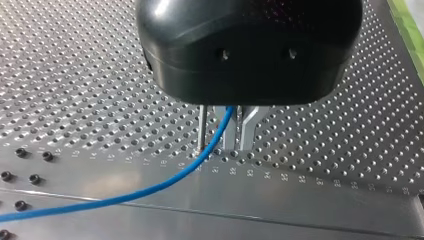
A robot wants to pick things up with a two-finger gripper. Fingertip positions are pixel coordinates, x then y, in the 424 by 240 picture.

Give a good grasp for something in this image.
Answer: [[140, 148], [222, 158]]

